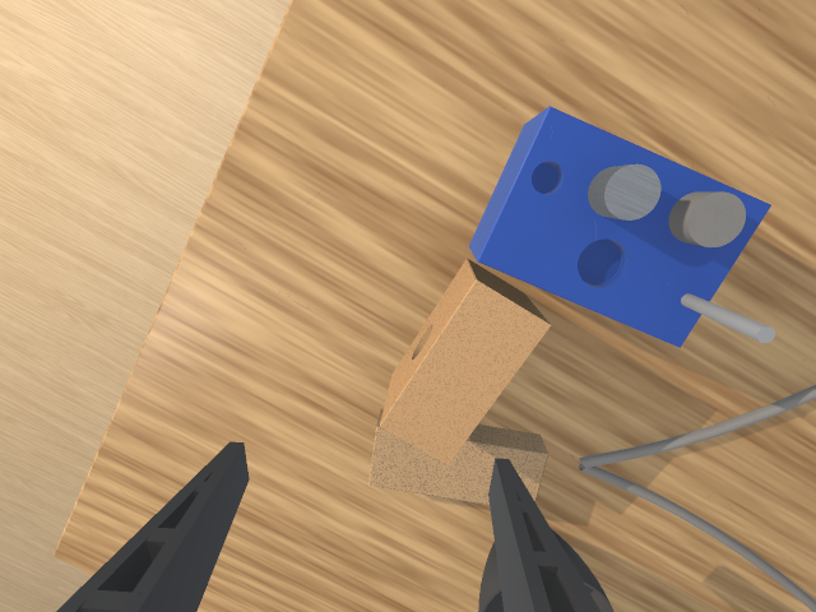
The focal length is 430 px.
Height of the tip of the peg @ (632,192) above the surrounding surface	0.018 meters
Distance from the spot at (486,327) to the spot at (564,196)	0.062 meters
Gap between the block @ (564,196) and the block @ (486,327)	0.006 meters
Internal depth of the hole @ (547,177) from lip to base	0.008 meters
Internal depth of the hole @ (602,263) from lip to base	0.008 meters
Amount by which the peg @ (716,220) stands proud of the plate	0.014 meters
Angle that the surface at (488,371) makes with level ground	0 degrees
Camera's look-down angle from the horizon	74 degrees
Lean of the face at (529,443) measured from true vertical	0 degrees
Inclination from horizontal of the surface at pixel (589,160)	0 degrees
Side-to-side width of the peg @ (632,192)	0.020 meters
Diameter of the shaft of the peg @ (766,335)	0.006 meters
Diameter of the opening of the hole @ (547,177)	0.013 meters
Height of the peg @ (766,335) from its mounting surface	0.046 meters
